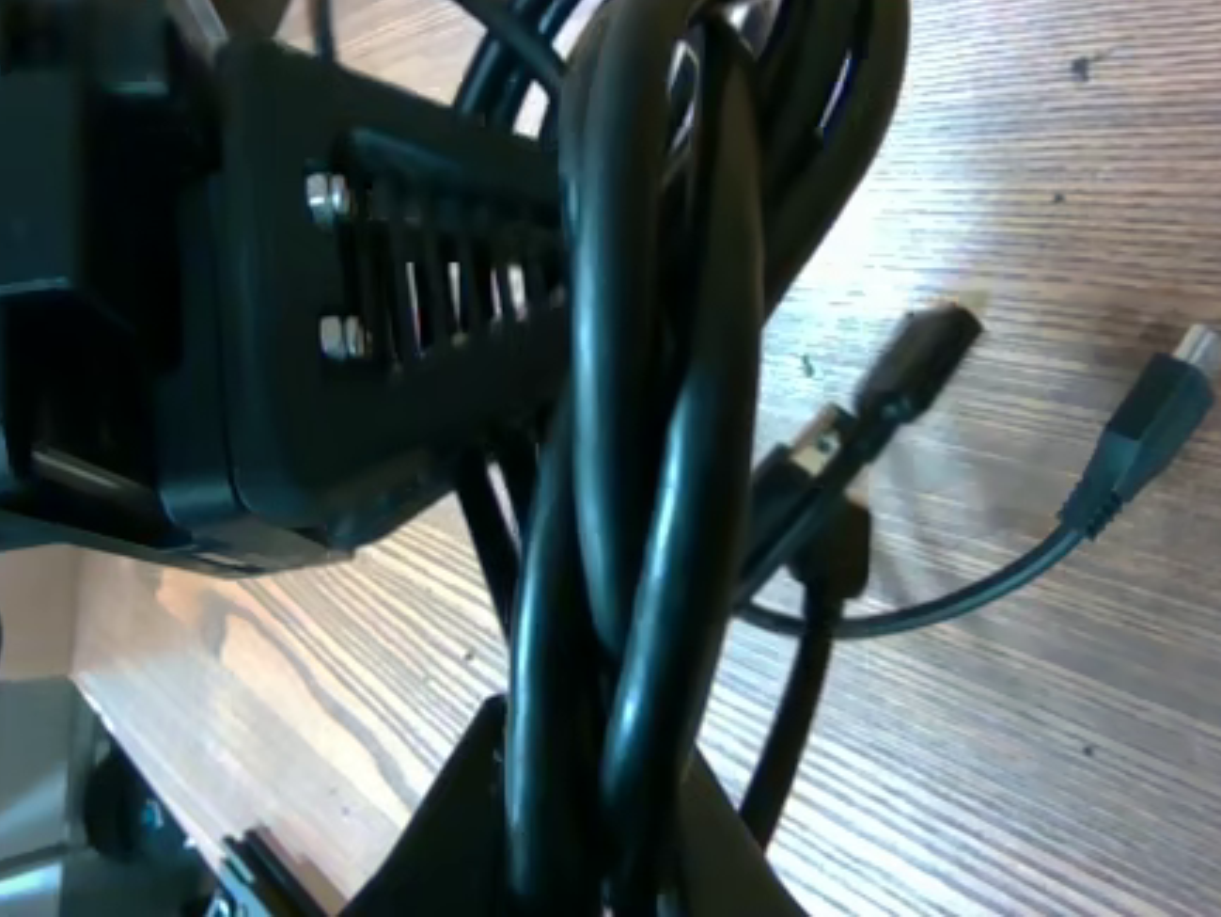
The breadth of the small plug at (1166, 407) is about 0.016m.
End to end, the small plug at (1166, 407) spans about 0.053m.
